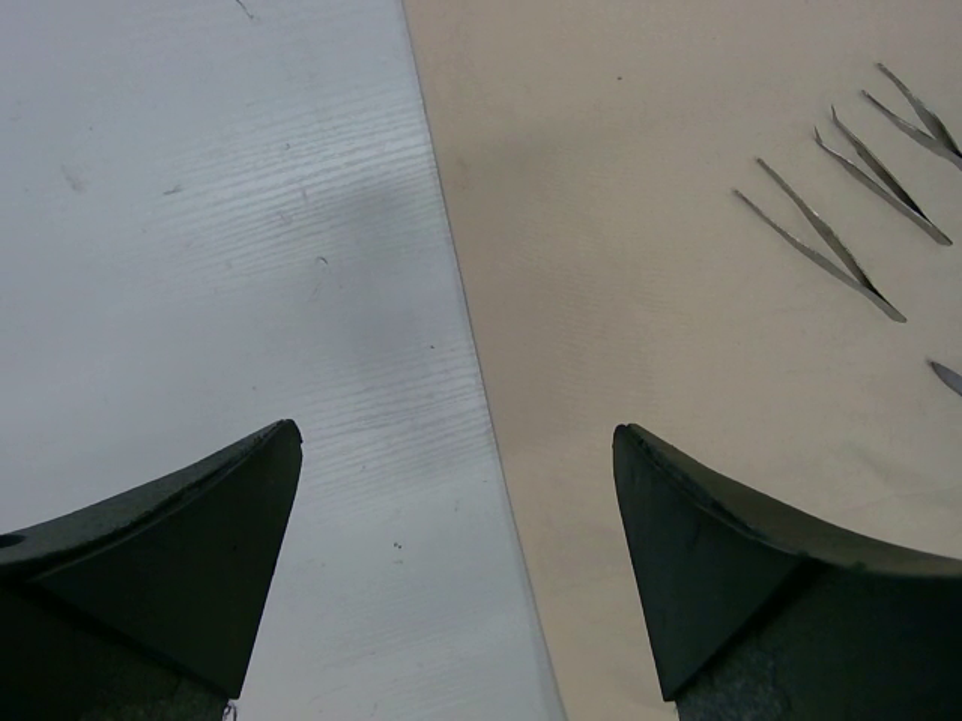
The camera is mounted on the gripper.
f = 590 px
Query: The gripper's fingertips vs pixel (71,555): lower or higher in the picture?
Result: Higher
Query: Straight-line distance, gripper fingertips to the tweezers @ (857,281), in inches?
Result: About 11.9in
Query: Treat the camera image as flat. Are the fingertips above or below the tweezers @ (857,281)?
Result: Below
